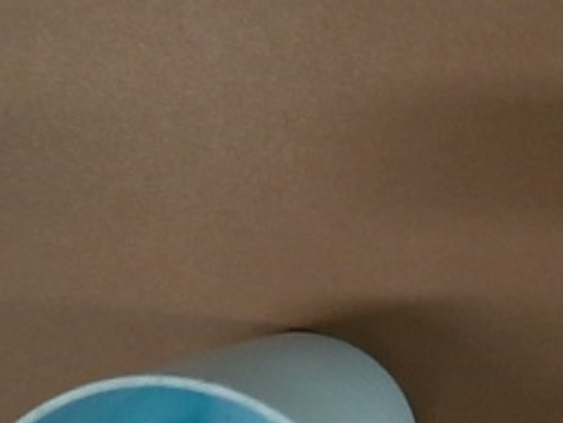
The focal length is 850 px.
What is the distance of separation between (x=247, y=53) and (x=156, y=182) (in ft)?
0.127

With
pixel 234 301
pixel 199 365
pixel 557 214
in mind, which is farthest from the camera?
pixel 234 301

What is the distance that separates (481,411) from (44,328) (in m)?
0.112

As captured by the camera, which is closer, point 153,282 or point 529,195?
point 529,195

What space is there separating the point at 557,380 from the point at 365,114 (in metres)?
0.080

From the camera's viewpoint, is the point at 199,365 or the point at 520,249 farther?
the point at 520,249

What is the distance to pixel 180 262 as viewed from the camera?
0.218 m

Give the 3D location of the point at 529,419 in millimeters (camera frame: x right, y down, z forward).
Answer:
(61, 52, 203)

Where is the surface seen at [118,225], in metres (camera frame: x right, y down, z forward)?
(-0.039, 0.004, 0.220)

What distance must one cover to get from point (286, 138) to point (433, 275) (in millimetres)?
48

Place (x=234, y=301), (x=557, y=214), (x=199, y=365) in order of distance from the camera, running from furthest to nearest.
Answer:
(x=234, y=301), (x=557, y=214), (x=199, y=365)

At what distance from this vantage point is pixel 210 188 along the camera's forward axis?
21.4 centimetres

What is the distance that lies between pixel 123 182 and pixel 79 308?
3.5 cm

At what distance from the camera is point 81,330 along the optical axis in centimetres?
22.6

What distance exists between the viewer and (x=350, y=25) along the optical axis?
0.659ft

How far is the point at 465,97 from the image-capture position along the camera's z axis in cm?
19.7

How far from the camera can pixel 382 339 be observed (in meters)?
0.209

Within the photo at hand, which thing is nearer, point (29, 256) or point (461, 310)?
point (461, 310)

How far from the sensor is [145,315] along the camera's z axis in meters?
0.222

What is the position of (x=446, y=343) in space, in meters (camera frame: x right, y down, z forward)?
(0.041, 0.033, 0.205)

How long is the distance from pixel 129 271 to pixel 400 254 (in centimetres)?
6.8

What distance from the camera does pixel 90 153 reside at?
219mm

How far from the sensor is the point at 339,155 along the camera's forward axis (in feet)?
0.674
